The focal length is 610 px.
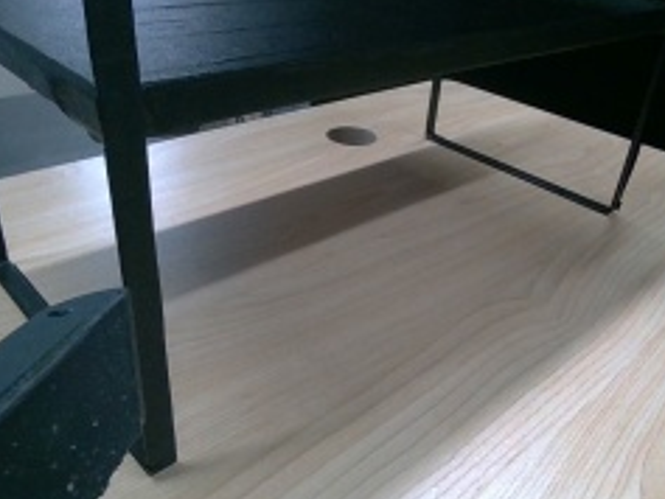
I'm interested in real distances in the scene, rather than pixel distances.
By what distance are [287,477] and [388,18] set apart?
0.256 m

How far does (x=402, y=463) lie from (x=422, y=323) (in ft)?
0.422

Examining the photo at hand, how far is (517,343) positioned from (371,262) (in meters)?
0.137

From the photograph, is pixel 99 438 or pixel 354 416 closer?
pixel 99 438

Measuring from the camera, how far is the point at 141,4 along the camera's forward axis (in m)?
0.317

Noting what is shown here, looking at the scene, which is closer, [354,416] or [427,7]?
[354,416]

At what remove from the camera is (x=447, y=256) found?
508 mm

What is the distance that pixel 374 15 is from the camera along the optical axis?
349 millimetres

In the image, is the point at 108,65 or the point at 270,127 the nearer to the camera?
the point at 108,65

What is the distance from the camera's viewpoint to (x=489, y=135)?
2.546ft

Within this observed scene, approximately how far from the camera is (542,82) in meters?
1.184

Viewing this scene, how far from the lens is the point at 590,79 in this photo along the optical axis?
3.662ft

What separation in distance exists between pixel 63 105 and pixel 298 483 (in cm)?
20.4

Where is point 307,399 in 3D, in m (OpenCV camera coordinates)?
(-0.014, 0.088, 0.355)

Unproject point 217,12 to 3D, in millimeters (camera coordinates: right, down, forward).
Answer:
(-58, -120, 315)

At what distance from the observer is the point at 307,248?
0.503m

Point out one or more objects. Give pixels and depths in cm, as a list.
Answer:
- black shelf [301, 21]: 31.9 cm

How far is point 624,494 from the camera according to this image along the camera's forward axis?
0.994 ft
